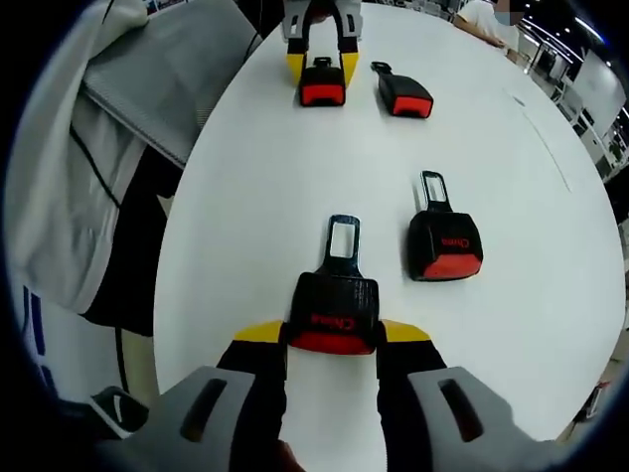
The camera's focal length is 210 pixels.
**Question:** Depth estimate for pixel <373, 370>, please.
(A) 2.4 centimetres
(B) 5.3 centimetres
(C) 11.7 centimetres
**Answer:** (C)

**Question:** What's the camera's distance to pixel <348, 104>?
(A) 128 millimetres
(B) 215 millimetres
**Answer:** (B)

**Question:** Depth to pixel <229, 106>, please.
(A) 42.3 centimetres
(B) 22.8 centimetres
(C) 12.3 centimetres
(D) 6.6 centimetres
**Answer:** (B)

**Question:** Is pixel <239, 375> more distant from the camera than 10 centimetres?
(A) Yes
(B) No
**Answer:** (B)

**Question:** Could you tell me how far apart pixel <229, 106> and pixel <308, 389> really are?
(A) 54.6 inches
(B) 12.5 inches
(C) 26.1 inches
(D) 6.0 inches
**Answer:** (B)

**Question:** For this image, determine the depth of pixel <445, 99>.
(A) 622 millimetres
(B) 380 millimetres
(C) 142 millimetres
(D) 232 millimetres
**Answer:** (D)

